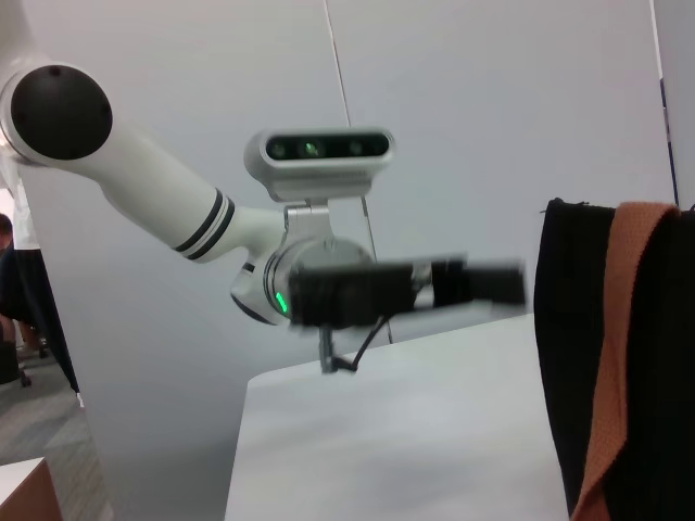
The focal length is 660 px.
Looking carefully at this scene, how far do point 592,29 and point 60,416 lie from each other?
2.796 meters

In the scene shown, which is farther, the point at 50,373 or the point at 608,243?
the point at 50,373

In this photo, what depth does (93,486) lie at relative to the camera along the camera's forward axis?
2.131 metres

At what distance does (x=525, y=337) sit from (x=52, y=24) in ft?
2.169

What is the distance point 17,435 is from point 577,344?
2962 mm

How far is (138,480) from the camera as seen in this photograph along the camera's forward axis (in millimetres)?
848

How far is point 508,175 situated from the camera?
853mm

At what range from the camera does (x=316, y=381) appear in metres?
0.781

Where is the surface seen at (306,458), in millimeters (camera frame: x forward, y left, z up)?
(575, 42, -171)

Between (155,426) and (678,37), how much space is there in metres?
0.822

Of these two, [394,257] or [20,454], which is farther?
[20,454]

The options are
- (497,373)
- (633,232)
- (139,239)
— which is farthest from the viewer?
(139,239)

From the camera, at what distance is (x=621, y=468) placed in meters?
0.295

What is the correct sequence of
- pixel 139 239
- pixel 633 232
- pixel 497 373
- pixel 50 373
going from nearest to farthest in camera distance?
pixel 633 232 → pixel 497 373 → pixel 139 239 → pixel 50 373

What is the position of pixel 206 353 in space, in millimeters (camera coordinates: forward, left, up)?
(836, 188, -116)

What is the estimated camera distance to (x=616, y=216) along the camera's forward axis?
26.9 cm

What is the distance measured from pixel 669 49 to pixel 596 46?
94mm

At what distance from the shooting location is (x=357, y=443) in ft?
1.925

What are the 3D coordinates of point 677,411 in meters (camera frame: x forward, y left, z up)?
(0.263, -0.128, -0.059)

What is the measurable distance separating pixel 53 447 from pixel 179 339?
80.80 inches

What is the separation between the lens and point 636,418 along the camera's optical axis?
28.0 centimetres

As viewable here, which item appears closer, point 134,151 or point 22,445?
point 134,151

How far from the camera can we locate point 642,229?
258 mm
